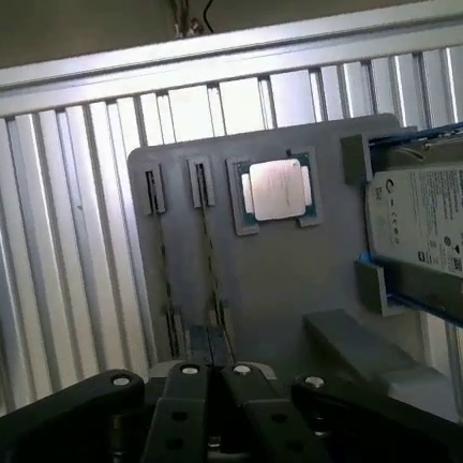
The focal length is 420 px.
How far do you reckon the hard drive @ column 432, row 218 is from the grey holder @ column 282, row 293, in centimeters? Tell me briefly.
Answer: roughly 12.4 centimetres
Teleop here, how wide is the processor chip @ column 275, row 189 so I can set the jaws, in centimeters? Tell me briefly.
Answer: About 5.1 centimetres.
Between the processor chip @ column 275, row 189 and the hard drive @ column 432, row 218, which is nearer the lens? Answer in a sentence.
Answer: The nearer one is the hard drive.
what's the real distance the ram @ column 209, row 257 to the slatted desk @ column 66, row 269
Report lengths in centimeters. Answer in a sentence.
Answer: I get 11.5 centimetres.
